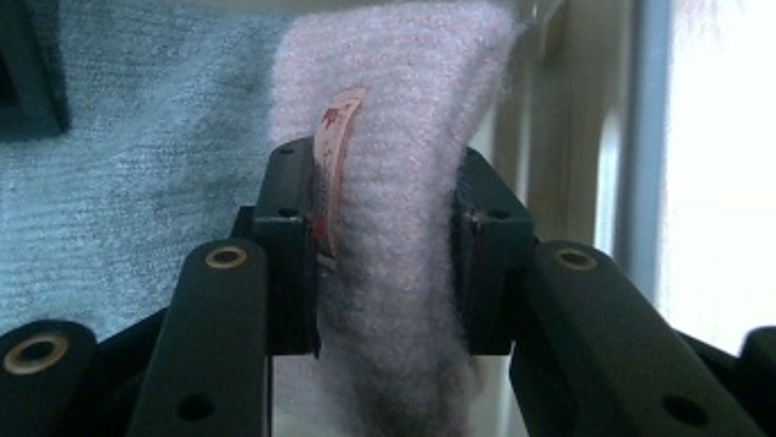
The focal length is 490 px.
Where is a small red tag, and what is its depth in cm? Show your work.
Location: (333, 127)
Edges: (318, 250), (344, 91)
Size in pixels = √((344 − 318)² + (250 − 91)²) = 161 px
True size ≈ 3.2 cm
Depth = focal length × true size / size in pixels = 490 × 3.2 / 161 = 9.7 cm
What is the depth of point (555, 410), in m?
0.058
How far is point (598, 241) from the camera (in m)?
0.155
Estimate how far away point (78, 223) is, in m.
0.105
